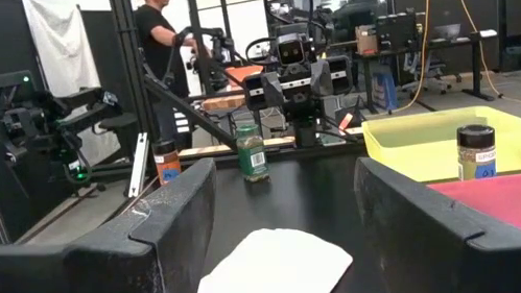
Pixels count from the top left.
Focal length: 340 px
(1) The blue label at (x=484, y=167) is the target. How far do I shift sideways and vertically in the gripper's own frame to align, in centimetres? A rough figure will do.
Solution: Right 29 centimeters, down 16 centimeters.
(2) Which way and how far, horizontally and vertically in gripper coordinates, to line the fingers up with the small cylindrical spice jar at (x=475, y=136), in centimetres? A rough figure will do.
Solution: Right 27 centimeters, down 12 centimeters.
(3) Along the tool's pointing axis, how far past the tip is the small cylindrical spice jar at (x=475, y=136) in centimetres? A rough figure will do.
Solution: 31 centimeters.
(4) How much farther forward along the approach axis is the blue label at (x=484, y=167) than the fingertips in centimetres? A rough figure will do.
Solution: 30 centimeters.
